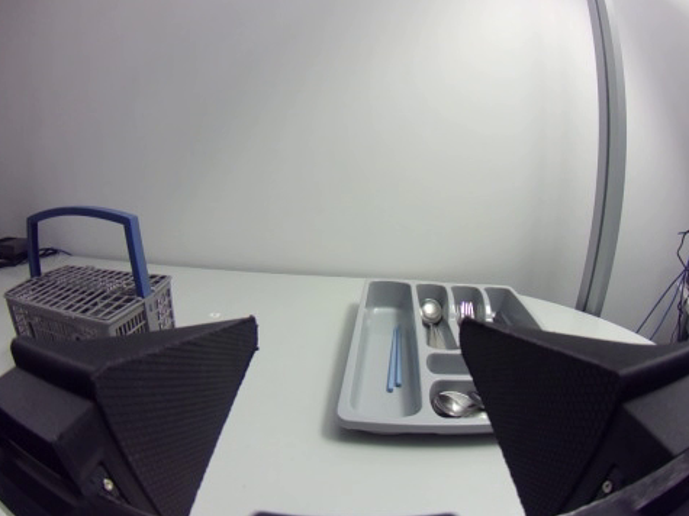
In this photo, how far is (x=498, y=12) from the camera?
0.629 meters

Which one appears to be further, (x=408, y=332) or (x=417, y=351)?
(x=408, y=332)

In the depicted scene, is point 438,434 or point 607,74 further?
point 607,74

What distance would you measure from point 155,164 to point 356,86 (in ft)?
1.839

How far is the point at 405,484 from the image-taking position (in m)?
0.235

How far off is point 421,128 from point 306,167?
290 millimetres

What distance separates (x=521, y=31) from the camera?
0.640m

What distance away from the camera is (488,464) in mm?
248

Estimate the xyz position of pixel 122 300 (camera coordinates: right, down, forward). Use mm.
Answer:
(-238, 48, 294)

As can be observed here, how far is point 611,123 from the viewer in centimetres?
47.7

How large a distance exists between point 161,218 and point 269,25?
0.578 m

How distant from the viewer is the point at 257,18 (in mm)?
654

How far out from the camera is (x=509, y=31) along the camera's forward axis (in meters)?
0.643

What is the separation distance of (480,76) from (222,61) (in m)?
0.655

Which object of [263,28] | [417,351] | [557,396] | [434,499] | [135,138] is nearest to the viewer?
[557,396]

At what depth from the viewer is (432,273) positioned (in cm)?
82.6

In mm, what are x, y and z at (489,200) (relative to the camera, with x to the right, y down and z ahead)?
(367, -143, 772)

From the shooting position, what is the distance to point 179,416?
0.216 feet

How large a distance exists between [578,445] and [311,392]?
1.171ft

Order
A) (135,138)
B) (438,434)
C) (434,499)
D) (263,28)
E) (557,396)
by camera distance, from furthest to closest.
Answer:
(135,138)
(263,28)
(438,434)
(434,499)
(557,396)

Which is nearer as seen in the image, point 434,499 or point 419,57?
point 434,499

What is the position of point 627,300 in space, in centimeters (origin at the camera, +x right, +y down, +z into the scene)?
(95.7, 16.3, 81.3)

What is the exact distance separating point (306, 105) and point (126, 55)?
0.594m
